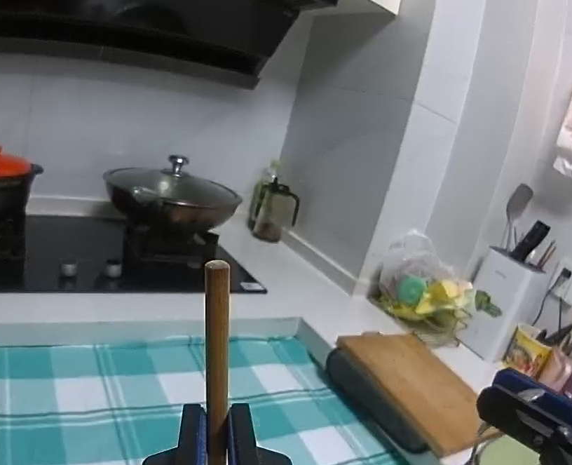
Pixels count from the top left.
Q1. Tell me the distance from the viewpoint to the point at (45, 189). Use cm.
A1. roughly 106.6 cm

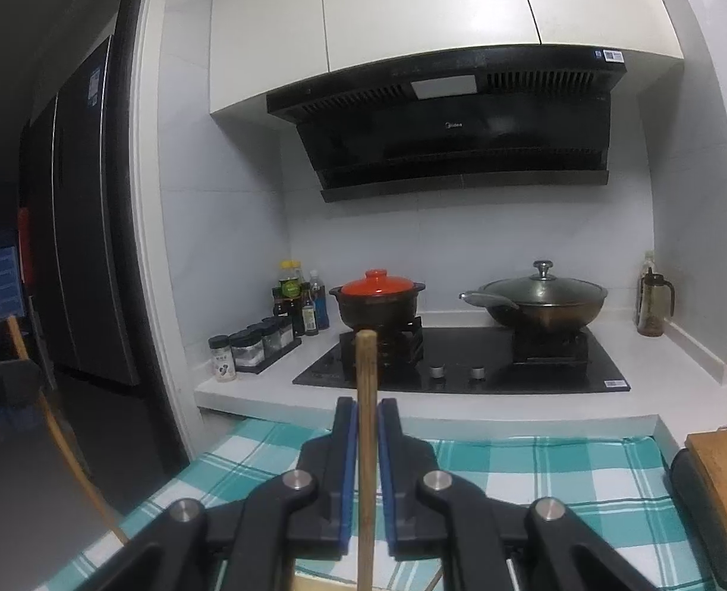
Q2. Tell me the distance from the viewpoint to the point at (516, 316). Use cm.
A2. roughly 74.0 cm

